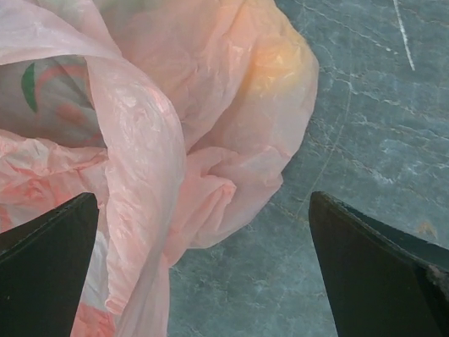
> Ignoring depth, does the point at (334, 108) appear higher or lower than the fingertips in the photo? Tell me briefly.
In the photo, the point at (334, 108) appears higher than the fingertips.
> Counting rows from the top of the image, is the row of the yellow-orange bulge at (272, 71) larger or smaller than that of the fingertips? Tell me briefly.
The row number is smaller for the yellow-orange bulge at (272, 71).
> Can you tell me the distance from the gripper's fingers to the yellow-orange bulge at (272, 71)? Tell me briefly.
133 millimeters from the fingertips.
